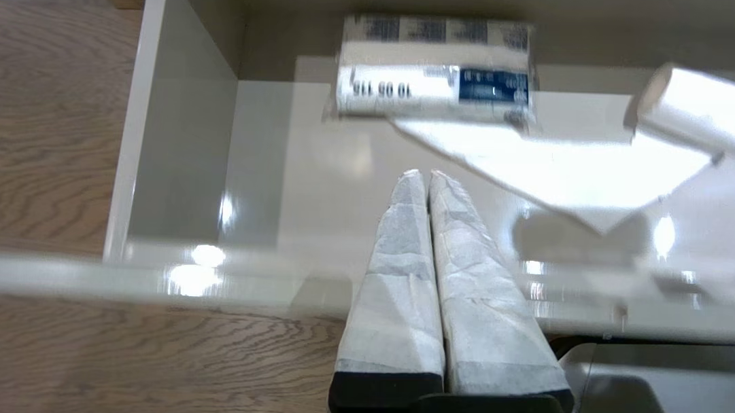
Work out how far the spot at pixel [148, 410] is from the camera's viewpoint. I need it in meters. About 0.805 meters.
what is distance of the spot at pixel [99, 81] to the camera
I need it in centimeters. 93.9 centimeters.
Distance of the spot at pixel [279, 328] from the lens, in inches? That's 32.1 inches.
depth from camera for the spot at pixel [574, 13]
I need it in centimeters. The spot at pixel [574, 13] sits about 42.9 centimeters away.
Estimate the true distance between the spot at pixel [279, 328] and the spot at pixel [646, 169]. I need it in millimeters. Looks like 634 millimeters.
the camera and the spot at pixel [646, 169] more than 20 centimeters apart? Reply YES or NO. YES
